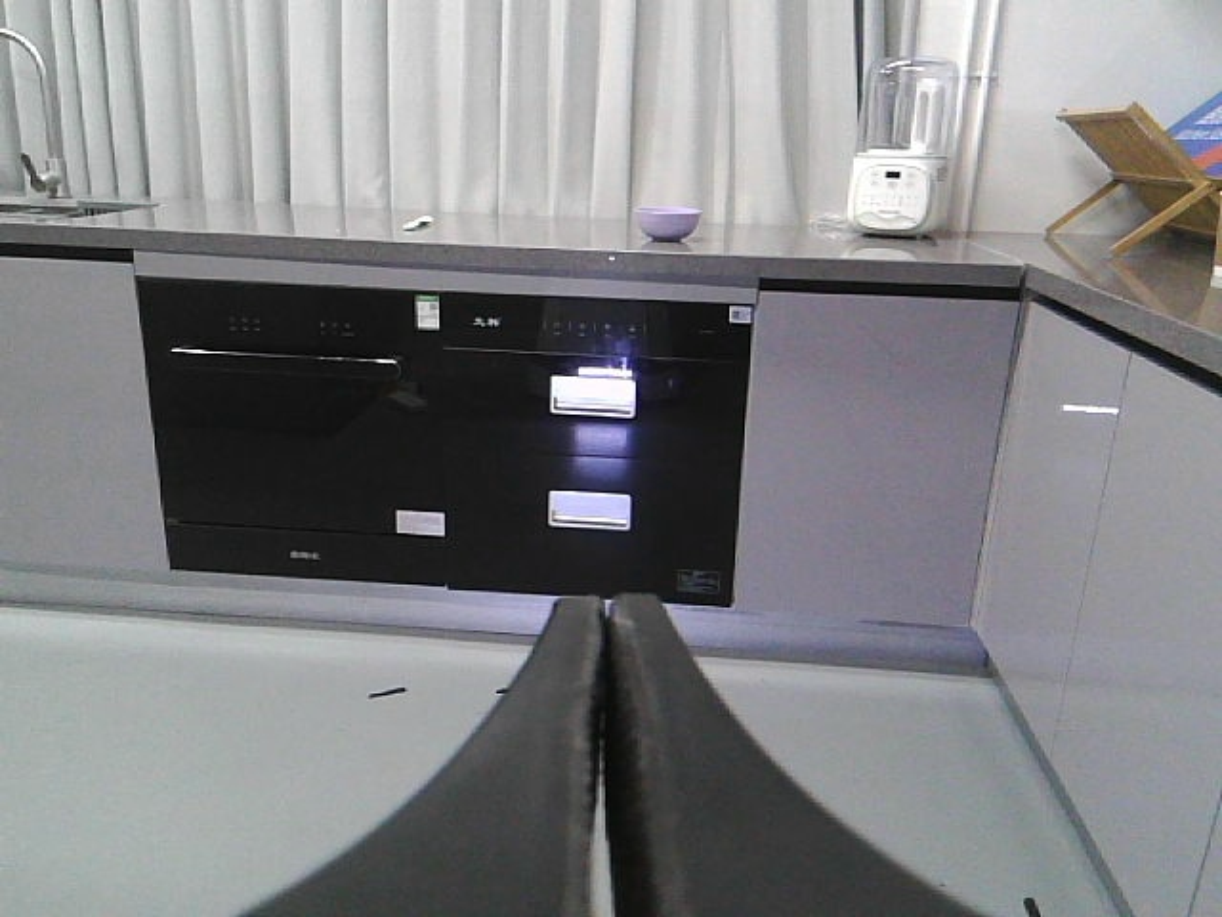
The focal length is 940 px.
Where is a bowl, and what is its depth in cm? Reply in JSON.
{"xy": [669, 220], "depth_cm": 180.1}
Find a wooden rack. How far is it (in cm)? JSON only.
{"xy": [1146, 163], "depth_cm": 190.0}
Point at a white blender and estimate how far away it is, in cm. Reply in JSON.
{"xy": [904, 148], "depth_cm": 201.2}
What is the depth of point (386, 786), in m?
1.515
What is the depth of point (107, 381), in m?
1.860
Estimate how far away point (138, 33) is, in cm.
229.6
